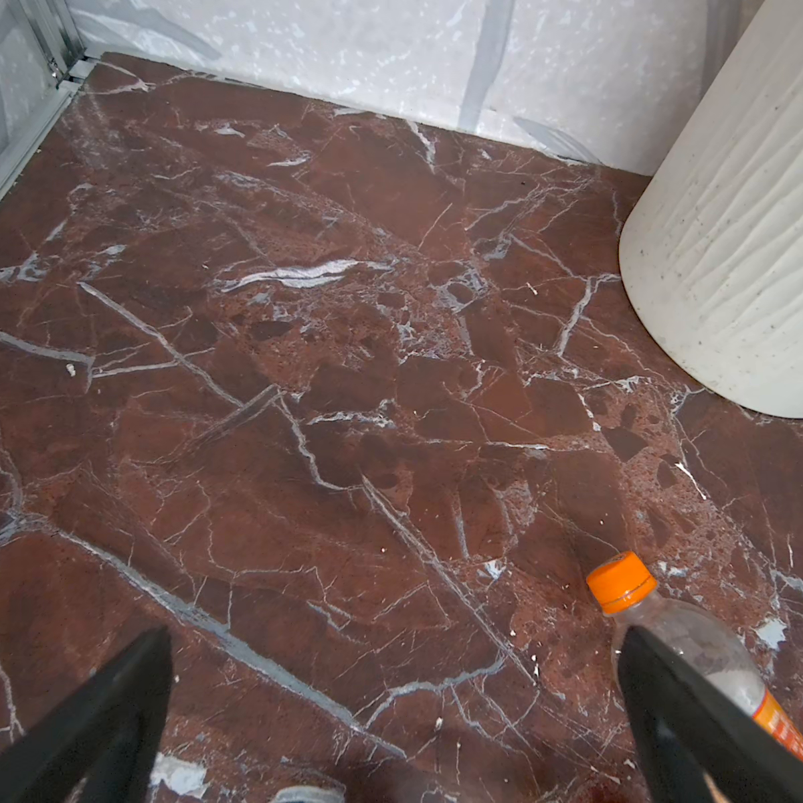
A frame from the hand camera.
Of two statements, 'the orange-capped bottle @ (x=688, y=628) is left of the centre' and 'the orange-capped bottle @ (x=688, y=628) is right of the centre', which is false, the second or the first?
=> the first
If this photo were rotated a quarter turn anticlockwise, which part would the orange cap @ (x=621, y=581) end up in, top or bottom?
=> top
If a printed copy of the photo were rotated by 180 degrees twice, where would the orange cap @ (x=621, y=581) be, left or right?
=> right
